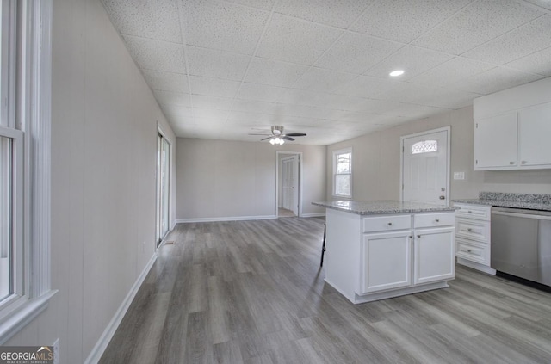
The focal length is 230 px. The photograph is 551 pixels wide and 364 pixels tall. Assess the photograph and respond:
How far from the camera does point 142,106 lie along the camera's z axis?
8.70ft

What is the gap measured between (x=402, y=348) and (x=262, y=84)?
2.93m

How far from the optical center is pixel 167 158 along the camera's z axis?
4.92m

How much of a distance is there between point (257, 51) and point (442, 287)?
318 centimetres

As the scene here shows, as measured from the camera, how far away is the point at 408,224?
7.60 feet

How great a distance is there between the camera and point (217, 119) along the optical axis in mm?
4438

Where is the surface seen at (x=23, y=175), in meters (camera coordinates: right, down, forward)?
(-1.01, -0.03, 0.92)

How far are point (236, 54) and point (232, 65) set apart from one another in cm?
22

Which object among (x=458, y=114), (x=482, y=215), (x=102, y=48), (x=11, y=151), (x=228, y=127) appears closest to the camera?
(x=11, y=151)

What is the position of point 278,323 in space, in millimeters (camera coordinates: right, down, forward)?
(25, 1179, 1905)

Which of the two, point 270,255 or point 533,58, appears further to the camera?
point 270,255

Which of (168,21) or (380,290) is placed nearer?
(168,21)

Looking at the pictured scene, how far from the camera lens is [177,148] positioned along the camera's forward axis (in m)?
6.24

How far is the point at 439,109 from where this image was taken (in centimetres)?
382

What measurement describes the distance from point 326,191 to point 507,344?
19.6ft

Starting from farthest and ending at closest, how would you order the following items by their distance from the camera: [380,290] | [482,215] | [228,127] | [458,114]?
[228,127] > [458,114] > [482,215] > [380,290]

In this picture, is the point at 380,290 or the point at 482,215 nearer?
the point at 380,290

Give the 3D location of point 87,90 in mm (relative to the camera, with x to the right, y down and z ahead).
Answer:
(-1144, -555, 1388)

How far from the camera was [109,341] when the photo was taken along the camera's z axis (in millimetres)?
1656

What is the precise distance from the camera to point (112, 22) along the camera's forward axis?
1.75 m

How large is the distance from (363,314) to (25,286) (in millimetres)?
2253

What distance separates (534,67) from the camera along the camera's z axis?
2441 millimetres

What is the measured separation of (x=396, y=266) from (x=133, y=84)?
126 inches
